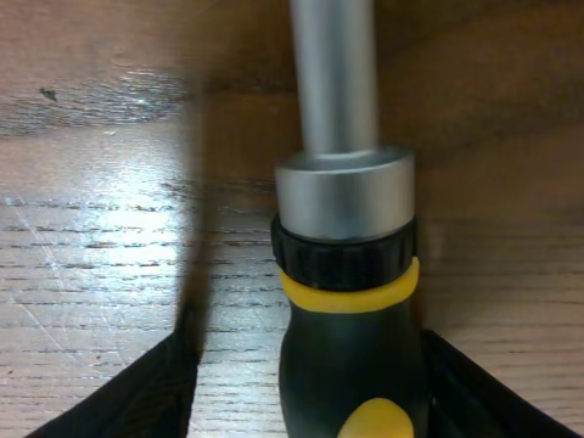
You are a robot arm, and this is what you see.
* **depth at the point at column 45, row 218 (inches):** 3.2
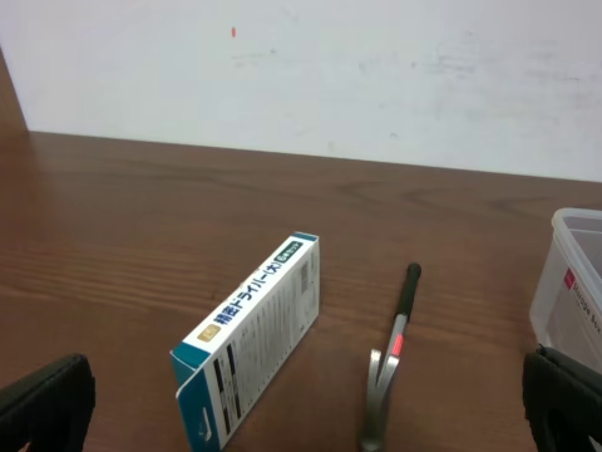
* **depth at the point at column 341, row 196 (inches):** 20.4
